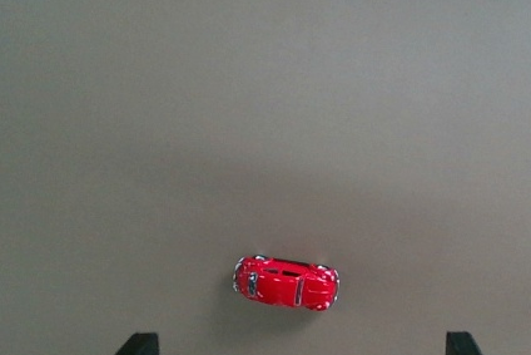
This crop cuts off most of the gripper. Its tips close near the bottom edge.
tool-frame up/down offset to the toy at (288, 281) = 0.094 meters down
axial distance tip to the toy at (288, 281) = 0.329 meters
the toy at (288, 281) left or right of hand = Left
